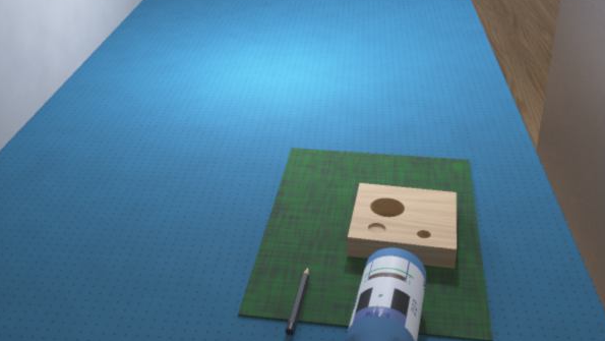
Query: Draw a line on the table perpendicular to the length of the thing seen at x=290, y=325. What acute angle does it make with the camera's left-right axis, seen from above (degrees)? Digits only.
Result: 11
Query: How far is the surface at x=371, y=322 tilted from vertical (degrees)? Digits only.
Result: 74
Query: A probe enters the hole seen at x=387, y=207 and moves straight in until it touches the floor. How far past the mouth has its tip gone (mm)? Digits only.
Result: 24
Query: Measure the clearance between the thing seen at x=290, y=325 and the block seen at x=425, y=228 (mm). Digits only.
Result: 57
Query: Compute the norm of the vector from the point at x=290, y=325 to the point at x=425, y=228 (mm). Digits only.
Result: 222
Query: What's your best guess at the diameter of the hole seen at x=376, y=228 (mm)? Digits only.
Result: 22
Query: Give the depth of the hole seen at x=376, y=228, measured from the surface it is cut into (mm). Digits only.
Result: 3
